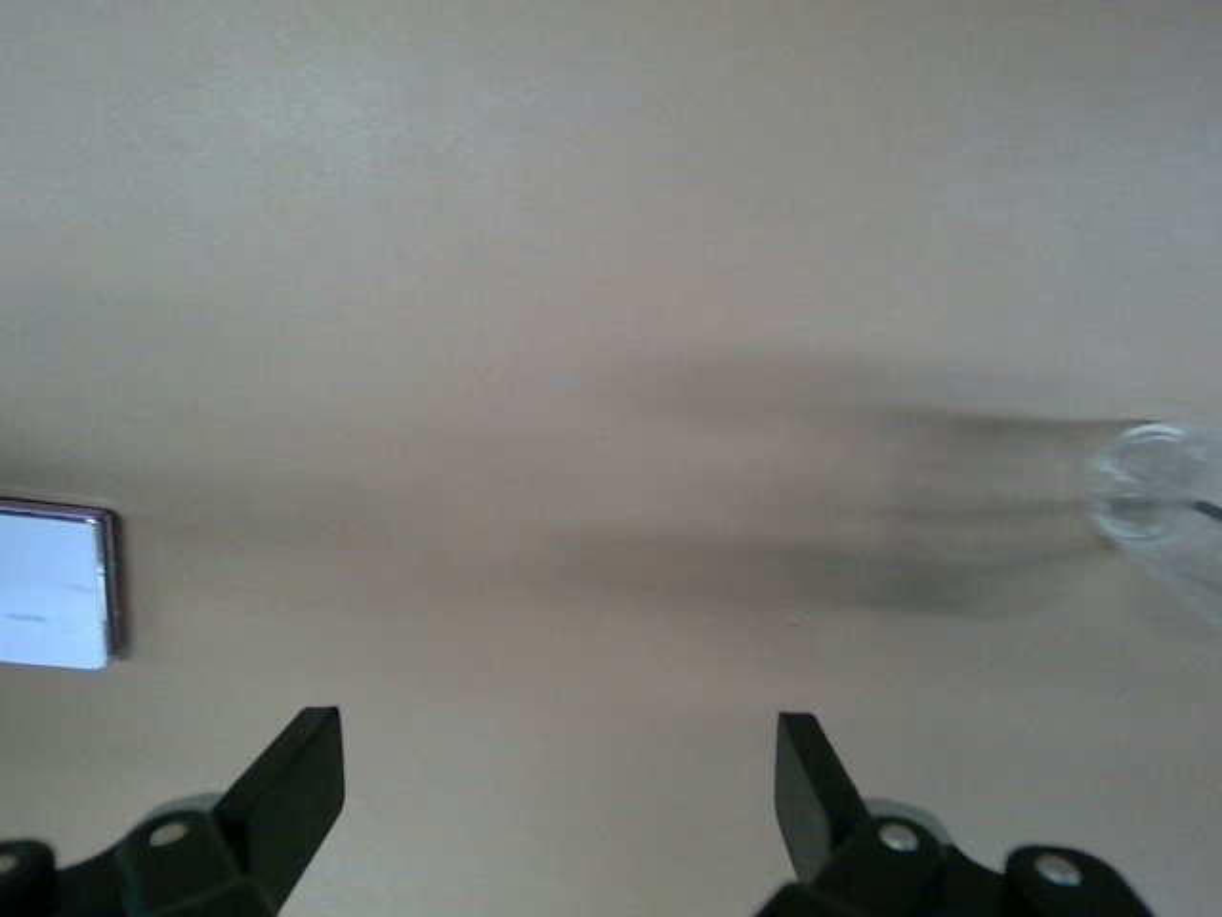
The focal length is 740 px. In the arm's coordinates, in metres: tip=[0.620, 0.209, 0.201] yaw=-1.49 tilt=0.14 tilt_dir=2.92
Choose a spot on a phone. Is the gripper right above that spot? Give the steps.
Phone: at (62, 610)
Going straight down, the gripper lands at: (606, 482)
Error right in the image ≈ -0.278 m
Error up in the image ≈ -0.065 m
Image right, in the arm's axes = (cos(yaw), sin(yaw)) = (cos(-1.49), sin(-1.49)) = (0.081, -0.997)
Image up, in the arm's axes = (-sin(yaw), cos(yaw)) = (0.997, 0.081)
Move = error right × image right + error up × image up = -0.278 × (0.081, -0.997) + (-0.065) × (0.997, 0.081) = (-0.087, 0.272) m
Goal = tip + move = (0.620, 0.209) + (-0.087, 0.272) = (0.533, 0.481) m
Length of the move = √((-0.087)² + 0.272²) = 0.286 m
Lined up (within 0.02 m)? 0.286 ≥ 0.02, so no
